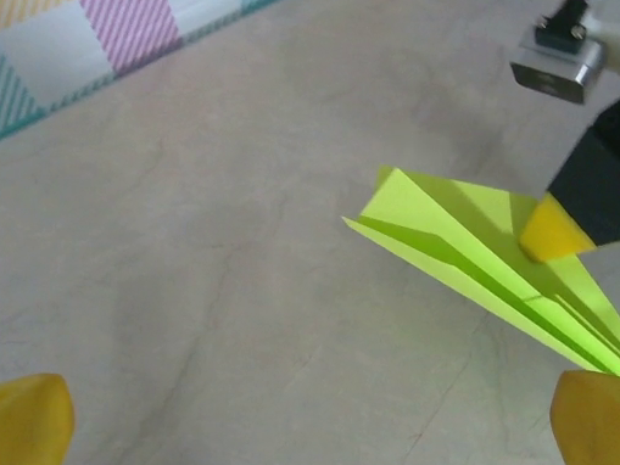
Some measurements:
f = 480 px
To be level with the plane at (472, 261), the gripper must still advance 5.8 inches.
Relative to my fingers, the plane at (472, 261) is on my right.
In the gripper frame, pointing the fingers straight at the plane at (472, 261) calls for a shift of 3.4 inches right and 2.3 inches down.
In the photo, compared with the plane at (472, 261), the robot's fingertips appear lower.
